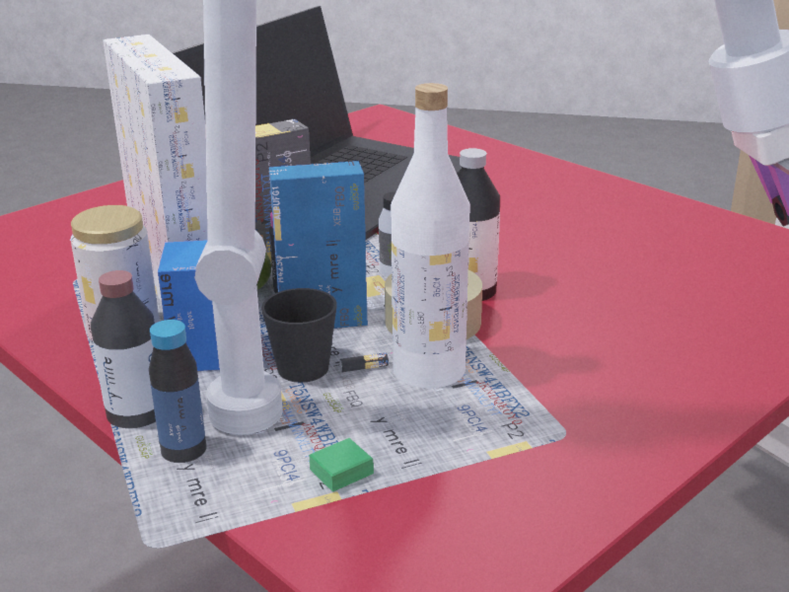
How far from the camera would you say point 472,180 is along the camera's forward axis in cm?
111.5

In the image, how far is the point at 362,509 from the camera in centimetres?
84.5

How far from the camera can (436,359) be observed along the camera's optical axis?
994 millimetres

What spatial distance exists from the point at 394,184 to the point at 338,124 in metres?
0.221

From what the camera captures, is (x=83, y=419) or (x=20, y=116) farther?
(x=20, y=116)

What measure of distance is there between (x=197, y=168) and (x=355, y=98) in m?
3.424

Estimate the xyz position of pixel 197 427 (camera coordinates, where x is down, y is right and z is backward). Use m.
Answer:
(0.119, -0.179, -0.898)

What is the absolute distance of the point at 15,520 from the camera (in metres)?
1.962

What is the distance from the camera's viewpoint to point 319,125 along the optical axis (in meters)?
1.594

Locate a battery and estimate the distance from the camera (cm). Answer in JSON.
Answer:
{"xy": [364, 362], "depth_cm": 103.3}

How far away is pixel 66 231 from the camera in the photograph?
1.363m

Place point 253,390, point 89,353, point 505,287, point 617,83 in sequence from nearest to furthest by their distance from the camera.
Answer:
1. point 253,390
2. point 89,353
3. point 505,287
4. point 617,83

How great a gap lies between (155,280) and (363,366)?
0.307 m

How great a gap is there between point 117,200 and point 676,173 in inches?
102.10

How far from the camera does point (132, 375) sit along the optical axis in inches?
36.44

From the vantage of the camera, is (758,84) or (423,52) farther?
(423,52)

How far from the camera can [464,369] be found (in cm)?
102.9

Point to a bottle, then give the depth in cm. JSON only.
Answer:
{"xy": [430, 255], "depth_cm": 93.8}

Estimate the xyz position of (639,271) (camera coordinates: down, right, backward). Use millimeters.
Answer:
(-30, 306, -1237)
